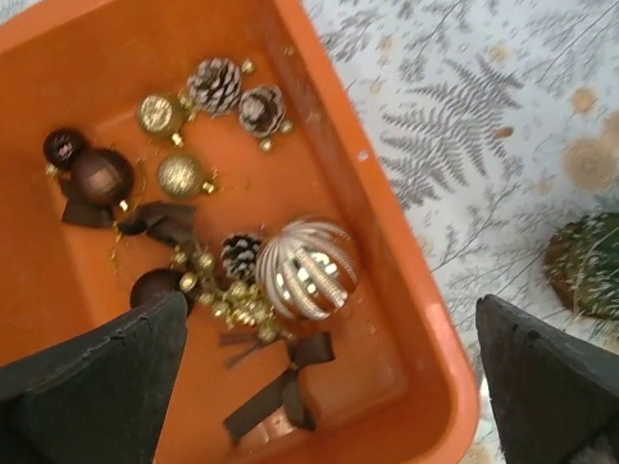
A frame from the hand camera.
For my lab report, what is the width of the faceted brown ball at x=100, y=171, in inches?

1.8 inches.

how far away is the orange tub at x=126, y=33 from the camera in this shot
Use inches.

14.6 inches.

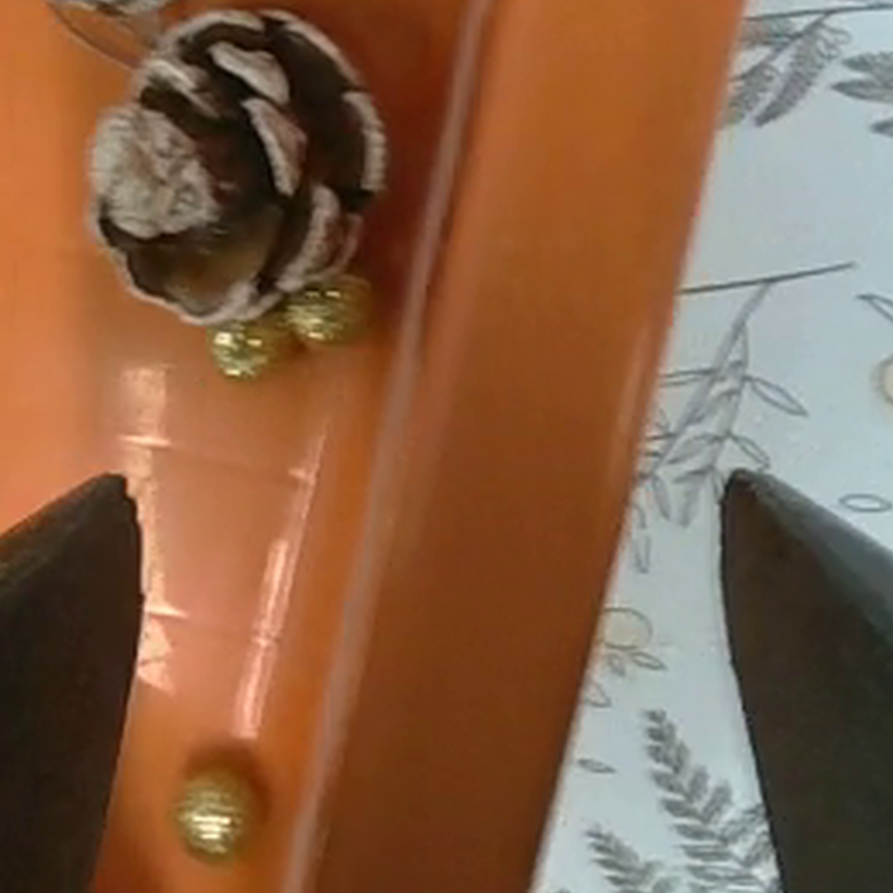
For my lab report, what is the width of the small pine cone at x=238, y=170, in inches?

1.5 inches.

how far away is the small pine cone at x=238, y=170 from the camera in this shot
Use inches.

6.5 inches.

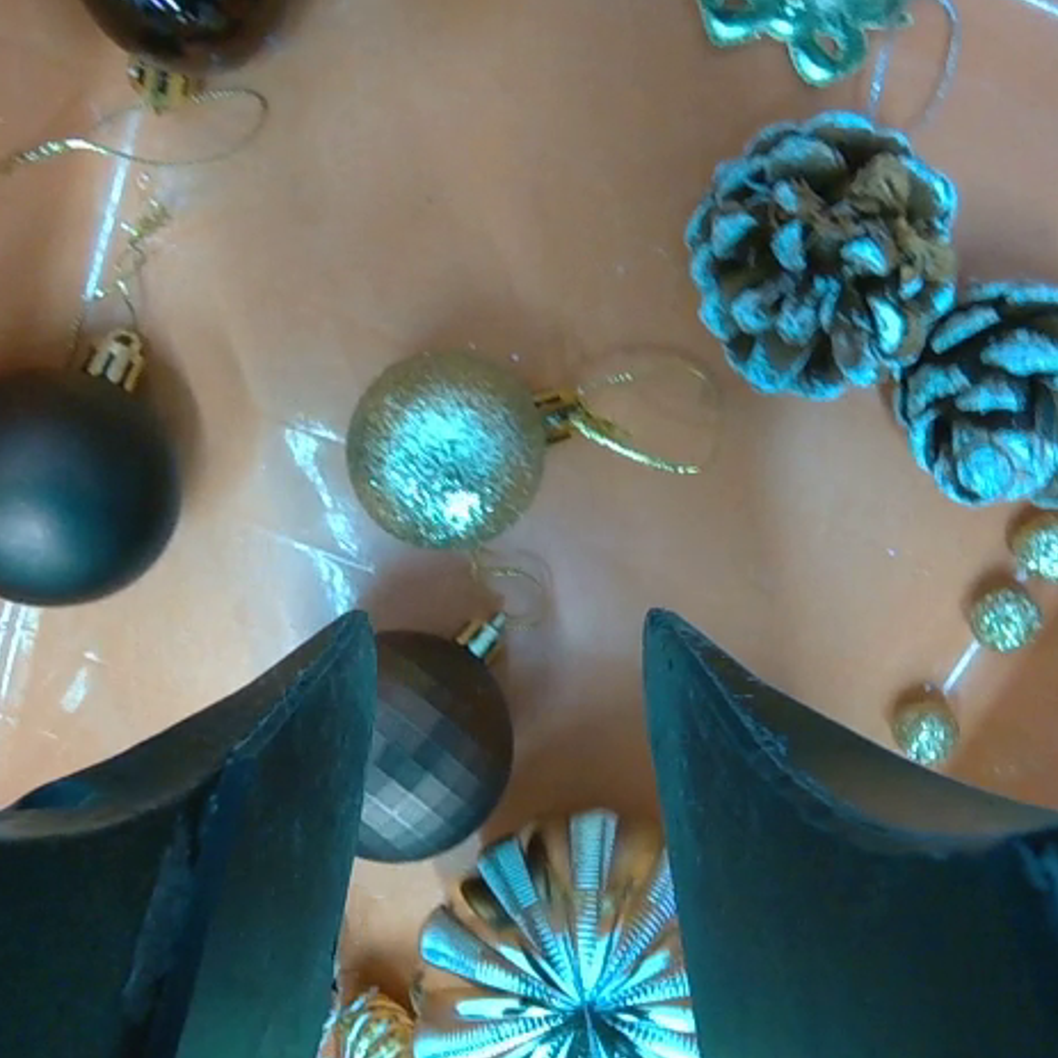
how far away is the small pine cone at x=821, y=231 from the camera in this shot
Use inches.

5.4 inches.

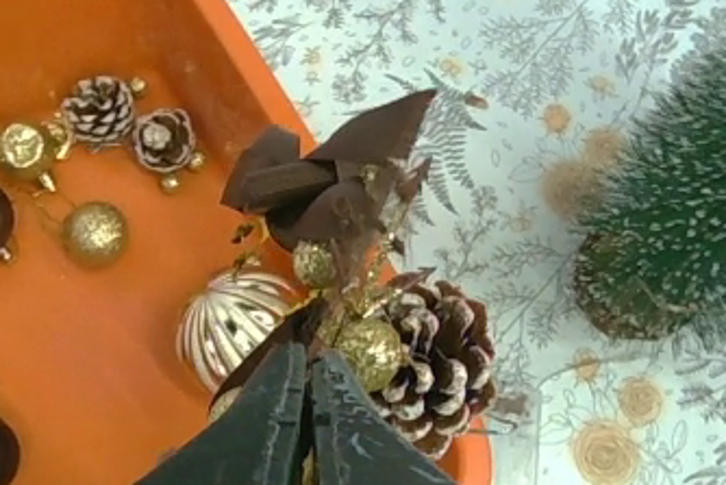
how far away is the frosted pinecone at x=440, y=388 from the camera in this shot
Use inches.

6.7 inches.

